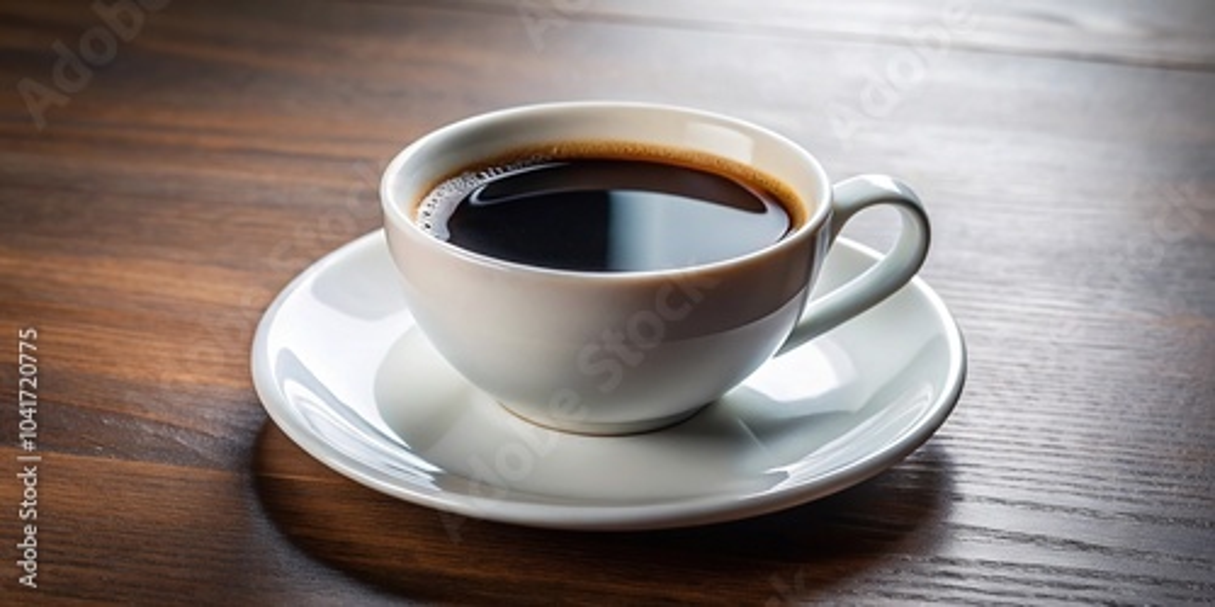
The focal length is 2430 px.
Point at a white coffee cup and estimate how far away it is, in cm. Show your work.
Pixel: (630, 311)
Endpoints: (407, 287), (922, 263)
Size in pixels = √((922 - 407)² + (287 - 263)²) = 516 px
Real size ≈ 10.7 cm
Depth = focal length · real size / size in pixels = 2430 · 10.7 / 516 = 50.4 cm
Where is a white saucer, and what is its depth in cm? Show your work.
Pixel: (579, 479)
Endpoints: (258, 392), (944, 421)
Size in pixels = √((944 - 258)² + (421 - 392)²) = 687 px
Real size ≈ 14.8 cm
Depth = focal length · real size / size in pixels = 2430 · 14.8 / 687 = 52.3 cm
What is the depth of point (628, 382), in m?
0.50
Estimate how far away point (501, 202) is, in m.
0.55
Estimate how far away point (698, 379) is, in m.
0.51
